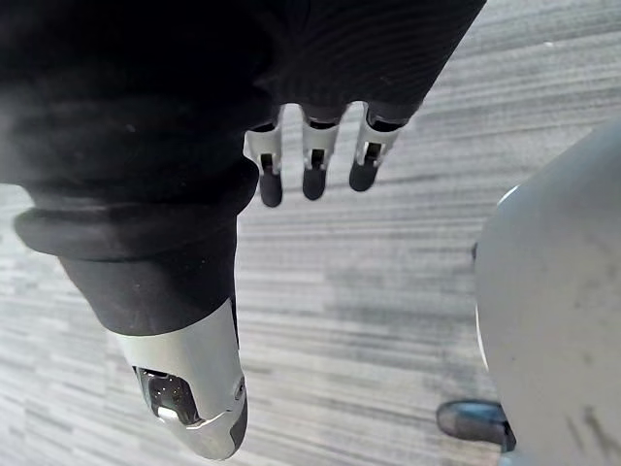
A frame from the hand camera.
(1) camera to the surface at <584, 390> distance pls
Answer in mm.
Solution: 110
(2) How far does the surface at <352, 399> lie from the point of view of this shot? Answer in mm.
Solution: 595
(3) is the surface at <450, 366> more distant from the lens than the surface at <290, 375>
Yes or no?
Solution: no
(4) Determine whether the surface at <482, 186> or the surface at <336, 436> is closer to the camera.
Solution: surface at <482, 186>
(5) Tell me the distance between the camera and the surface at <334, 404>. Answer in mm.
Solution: 609
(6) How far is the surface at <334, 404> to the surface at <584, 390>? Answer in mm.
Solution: 571
